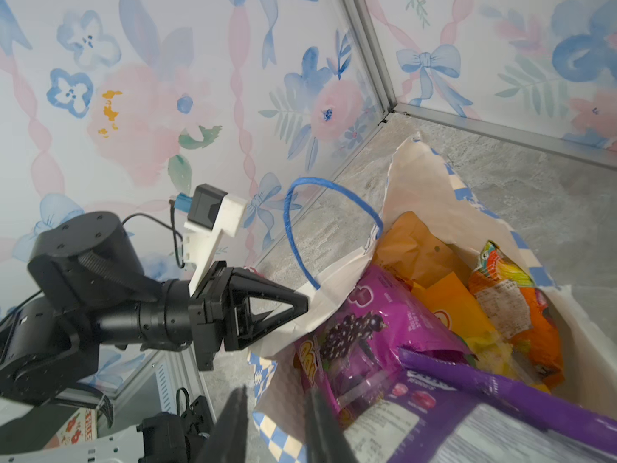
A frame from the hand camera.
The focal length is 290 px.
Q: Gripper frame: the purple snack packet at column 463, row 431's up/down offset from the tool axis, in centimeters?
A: Down 7.9 centimeters
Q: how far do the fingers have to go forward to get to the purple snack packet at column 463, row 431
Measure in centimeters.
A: Roughly 3.9 centimeters
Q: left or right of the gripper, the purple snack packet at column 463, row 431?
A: Right
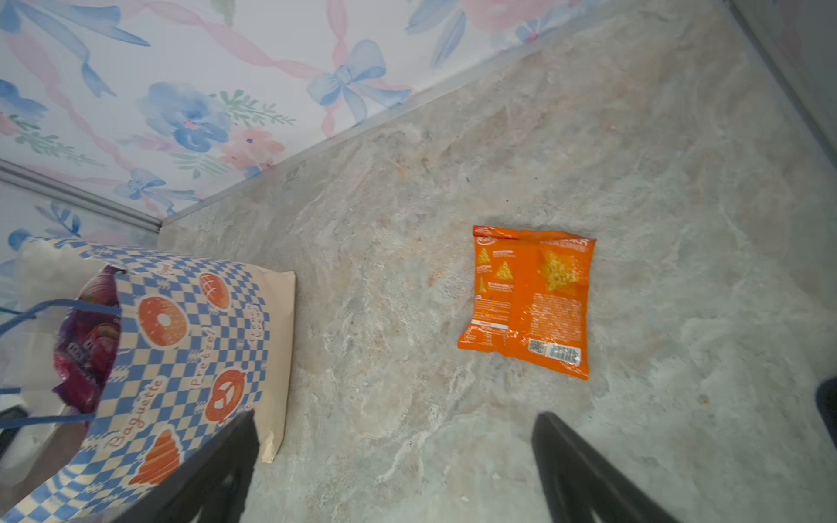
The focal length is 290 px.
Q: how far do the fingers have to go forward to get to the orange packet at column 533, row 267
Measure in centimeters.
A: Roughly 21.6 centimeters
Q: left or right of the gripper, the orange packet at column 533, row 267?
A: Right
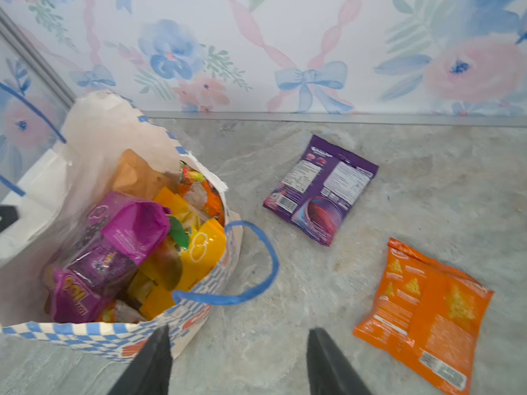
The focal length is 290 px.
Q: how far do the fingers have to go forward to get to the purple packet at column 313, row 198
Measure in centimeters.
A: Roughly 36.8 centimeters
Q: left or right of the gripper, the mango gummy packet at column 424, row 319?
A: Right
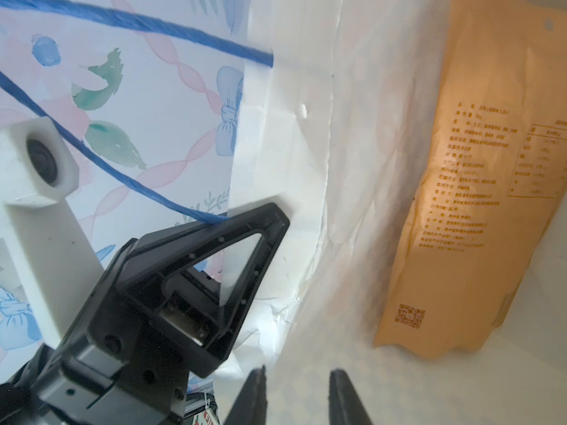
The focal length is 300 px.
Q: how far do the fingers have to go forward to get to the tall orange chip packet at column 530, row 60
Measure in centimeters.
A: Roughly 15.0 centimeters
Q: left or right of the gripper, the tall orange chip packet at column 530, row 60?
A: Right
